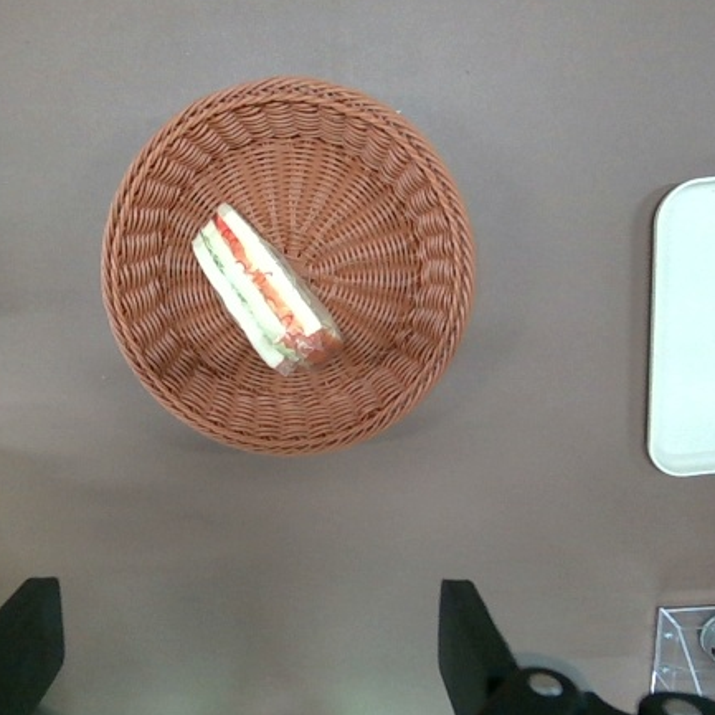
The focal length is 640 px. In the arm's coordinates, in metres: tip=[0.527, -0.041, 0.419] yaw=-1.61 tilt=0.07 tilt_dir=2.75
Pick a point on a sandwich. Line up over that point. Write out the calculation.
Sandwich: at (266, 289)
Going straight down, the gripper lands at: (293, 361)
Gap right in the picture ≈ -0.020 m
Gap up in the picture ≈ 0.046 m
Picture right, in the arm's axes = (cos(yaw), sin(yaw)) = (cos(-1.61), sin(-1.61)) = (-0.039, -0.999)
Picture up, in the arm's axes = (-sin(yaw), cos(yaw)) = (0.999, -0.039)
Move = gap right * picture right + gap up * picture up = -0.020 * (-0.039, -0.999) + 0.046 * (0.999, -0.039) = (0.047, 0.018) m
Goal = tip + move = (0.527, -0.041) + (0.047, 0.018) = (0.574, -0.023) m
Distance to move = sqrt(0.047^2 + 0.018^2) = 0.050 m
Lined up before moving (within 0.02 m)? 0.050 >= 0.02, so no
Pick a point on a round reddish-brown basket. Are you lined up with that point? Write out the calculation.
Round reddish-brown basket: at (415, 227)
Going straight down, the gripper lands at: (293, 361)
Gap right in the picture ≈ 0.099 m
Gap up in the picture ≈ 0.090 m
Picture right, in the arm's axes = (cos(yaw), sin(yaw)) = (cos(-1.61), sin(-1.61)) = (-0.039, -0.999)
Picture up, in the arm's axes = (-sin(yaw), cos(yaw)) = (0.999, -0.039)
Move = gap right * picture right + gap up * picture up = 0.099 * (-0.039, -0.999) + 0.090 * (0.999, -0.039) = (0.086, -0.102) m
Goal = tip + move = (0.527, -0.041) + (0.086, -0.102) = (0.613, -0.143) m
Distance to move = sqrt(0.086^2 + (-0.102)^2) = 0.133 m
Lined up (within 0.02 m)? 0.133 >= 0.02, so no
